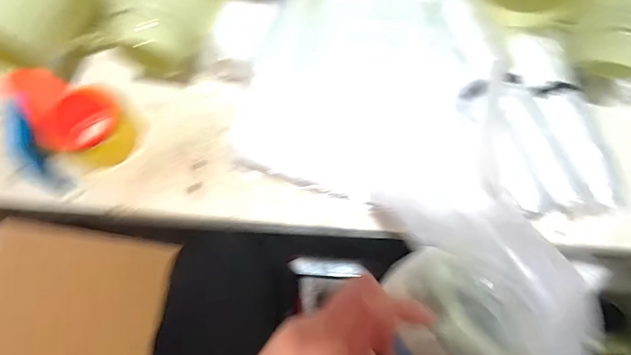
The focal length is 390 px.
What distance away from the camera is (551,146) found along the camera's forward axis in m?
0.413

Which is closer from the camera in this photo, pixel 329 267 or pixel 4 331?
pixel 4 331

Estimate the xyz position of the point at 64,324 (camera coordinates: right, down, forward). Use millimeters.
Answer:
(-245, 145, 413)

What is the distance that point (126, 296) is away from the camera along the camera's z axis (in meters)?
0.448

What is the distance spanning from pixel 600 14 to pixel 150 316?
645mm

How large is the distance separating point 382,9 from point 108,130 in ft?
1.320

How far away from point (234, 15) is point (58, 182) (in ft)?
1.010

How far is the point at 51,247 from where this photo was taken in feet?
1.409

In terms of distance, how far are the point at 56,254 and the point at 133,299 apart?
8.8 centimetres

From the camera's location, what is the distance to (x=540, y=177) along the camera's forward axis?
0.413m

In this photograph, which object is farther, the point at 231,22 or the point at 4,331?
the point at 231,22

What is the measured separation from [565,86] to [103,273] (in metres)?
0.597

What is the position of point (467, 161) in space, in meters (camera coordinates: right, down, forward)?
(0.185, -0.020, 0.452)

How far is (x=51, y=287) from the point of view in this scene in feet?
1.365

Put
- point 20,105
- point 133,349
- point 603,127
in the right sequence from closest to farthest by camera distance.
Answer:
point 133,349
point 20,105
point 603,127

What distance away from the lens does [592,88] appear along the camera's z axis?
51.0cm

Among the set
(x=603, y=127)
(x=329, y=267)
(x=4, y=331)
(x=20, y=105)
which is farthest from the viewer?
(x=329, y=267)

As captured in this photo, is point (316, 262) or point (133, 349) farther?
point (316, 262)

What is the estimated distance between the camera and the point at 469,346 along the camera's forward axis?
23.4cm

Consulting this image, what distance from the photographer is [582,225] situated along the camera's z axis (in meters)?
0.587

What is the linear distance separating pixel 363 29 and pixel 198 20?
223 millimetres

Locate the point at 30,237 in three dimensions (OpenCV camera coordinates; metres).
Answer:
(-0.288, 0.060, 0.426)

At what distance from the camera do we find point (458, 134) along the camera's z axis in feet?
1.500
